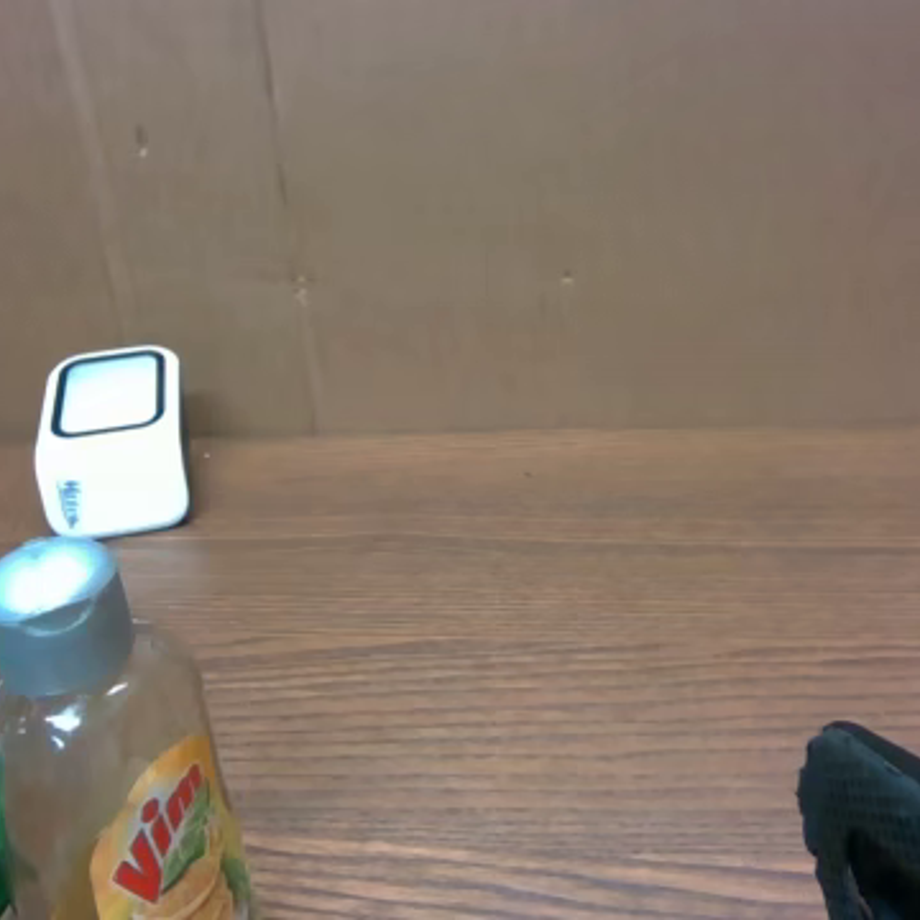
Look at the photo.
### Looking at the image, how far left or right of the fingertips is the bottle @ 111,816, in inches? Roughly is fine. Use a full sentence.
In the left-right direction, the bottle @ 111,816 is displaced from the claw by 3 in to the left.

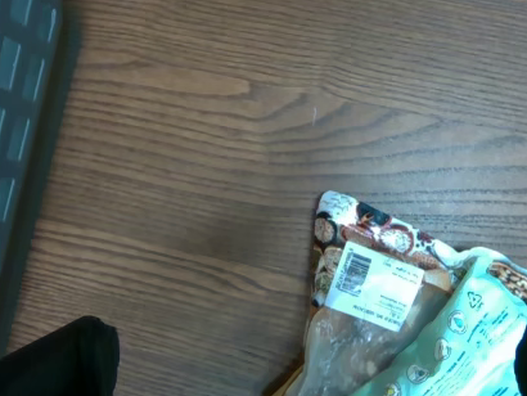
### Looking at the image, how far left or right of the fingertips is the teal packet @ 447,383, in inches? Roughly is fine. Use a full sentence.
In the left-right direction, the teal packet @ 447,383 is displaced from the claw by 3 in to the right.

